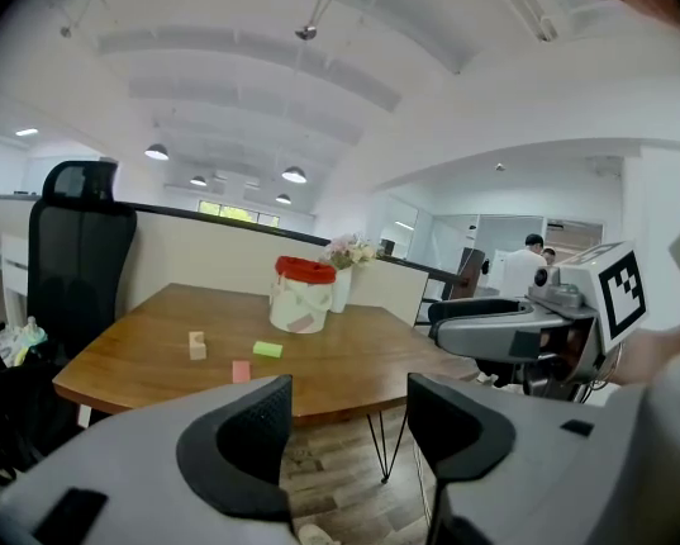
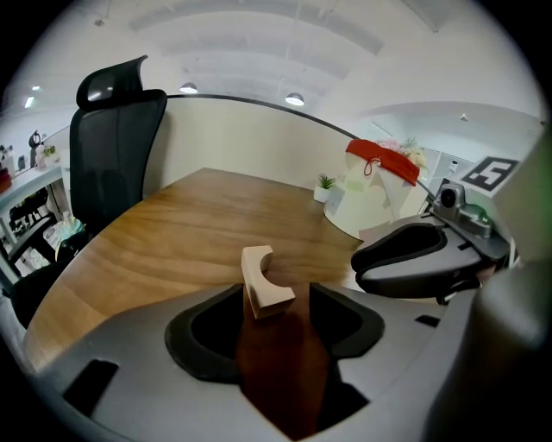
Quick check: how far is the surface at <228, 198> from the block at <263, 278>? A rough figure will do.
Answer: The surface at <228, 198> and the block at <263, 278> are 0.2m apart.
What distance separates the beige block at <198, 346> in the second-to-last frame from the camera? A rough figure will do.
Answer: The beige block at <198, 346> in the second-to-last frame appears at a camera distance of 0.3m.
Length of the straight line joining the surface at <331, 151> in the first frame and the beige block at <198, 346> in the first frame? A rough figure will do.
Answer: The distance separating the surface at <331, 151> in the first frame and the beige block at <198, 346> in the first frame is roughly 5.0m.
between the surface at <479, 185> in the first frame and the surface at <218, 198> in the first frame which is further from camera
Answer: For the surface at <479, 185> in the first frame versus the surface at <218, 198> in the first frame, the deeper object is the surface at <218, 198> in the first frame.
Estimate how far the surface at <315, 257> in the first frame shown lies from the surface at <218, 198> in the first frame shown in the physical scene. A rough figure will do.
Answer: distance from the surface at <218, 198> in the first frame shown to the surface at <315, 257> in the first frame shown is roughly 6.0m
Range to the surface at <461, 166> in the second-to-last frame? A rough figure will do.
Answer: The range from the camera to the surface at <461, 166> in the second-to-last frame is 1.7m.
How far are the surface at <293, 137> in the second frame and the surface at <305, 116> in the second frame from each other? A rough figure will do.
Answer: Measured point to point, the surface at <293, 137> in the second frame and the surface at <305, 116> in the second frame are 0.1m apart.
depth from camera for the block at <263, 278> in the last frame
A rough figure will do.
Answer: The camera's distance to the block at <263, 278> in the last frame comes out to 0.1m.
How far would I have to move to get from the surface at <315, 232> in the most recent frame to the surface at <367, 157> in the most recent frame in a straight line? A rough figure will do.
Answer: The estimated distance from the surface at <367, 157> in the most recent frame to the surface at <315, 232> in the most recent frame is 0.2m.
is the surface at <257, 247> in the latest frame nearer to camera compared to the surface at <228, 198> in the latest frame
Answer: Yep.
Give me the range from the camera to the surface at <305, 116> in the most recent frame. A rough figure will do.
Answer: In camera coordinates, the surface at <305, 116> in the most recent frame has a depth of 0.4m.
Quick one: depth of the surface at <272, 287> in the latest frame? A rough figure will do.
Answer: The surface at <272, 287> in the latest frame appears at a camera distance of 0.1m.
